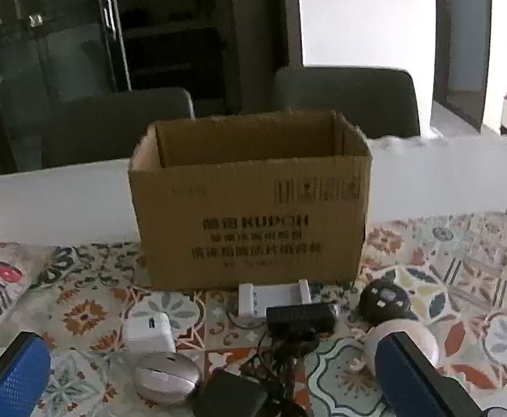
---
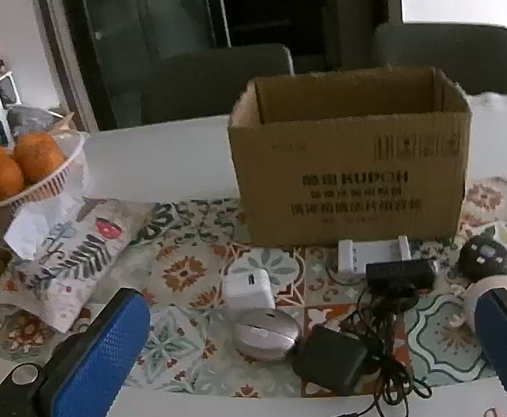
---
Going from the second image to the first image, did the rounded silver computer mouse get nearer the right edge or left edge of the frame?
left edge

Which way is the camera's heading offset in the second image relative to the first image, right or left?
left

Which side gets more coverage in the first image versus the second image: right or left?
right

